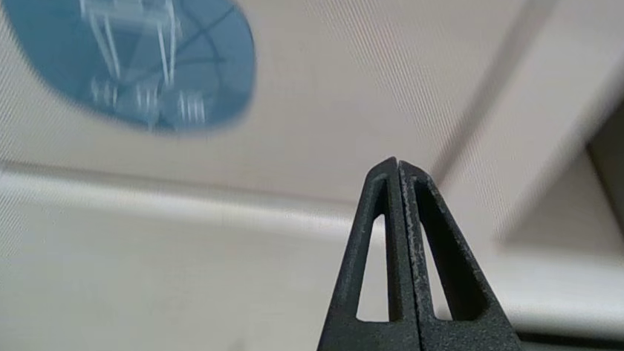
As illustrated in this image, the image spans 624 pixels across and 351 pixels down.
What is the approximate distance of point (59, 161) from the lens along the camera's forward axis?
0.935 ft

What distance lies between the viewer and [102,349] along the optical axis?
451mm

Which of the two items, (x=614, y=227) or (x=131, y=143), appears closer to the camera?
(x=131, y=143)

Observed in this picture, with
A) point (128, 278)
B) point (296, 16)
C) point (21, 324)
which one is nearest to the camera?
point (296, 16)

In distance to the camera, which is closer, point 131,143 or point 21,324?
point 131,143

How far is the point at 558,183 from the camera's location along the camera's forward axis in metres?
0.499

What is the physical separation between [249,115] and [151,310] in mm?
217

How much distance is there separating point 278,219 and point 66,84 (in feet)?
0.422

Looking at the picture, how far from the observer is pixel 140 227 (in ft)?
0.991

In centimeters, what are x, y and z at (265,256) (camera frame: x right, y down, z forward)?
(-3.0, 5.3, 32.0)

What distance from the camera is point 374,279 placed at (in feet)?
1.095

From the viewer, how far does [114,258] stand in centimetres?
33.0

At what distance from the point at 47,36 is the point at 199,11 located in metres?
0.068

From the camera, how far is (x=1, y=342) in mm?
448

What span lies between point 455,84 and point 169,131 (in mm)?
145

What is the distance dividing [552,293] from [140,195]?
13.77 inches

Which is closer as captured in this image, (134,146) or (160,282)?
(134,146)

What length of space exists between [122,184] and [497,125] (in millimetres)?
210

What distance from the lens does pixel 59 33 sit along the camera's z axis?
0.691 feet

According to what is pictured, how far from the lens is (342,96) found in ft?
0.755

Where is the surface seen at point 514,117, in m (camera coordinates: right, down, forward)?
(0.095, -0.027, 0.221)

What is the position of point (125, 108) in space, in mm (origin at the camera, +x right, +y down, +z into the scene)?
(-90, -32, 246)

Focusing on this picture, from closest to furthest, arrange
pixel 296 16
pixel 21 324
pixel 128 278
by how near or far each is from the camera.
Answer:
pixel 296 16 → pixel 128 278 → pixel 21 324
